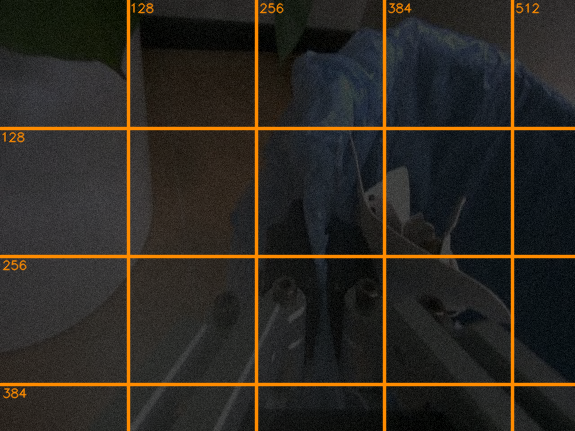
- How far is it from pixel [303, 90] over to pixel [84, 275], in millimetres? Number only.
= 372
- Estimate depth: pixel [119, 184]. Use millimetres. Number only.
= 354
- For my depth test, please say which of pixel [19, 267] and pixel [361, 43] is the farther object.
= pixel [19, 267]
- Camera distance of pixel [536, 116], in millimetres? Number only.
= 175
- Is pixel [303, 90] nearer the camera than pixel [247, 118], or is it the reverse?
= pixel [303, 90]
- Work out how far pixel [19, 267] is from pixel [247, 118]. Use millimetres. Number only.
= 495
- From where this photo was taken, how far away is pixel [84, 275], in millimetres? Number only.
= 370
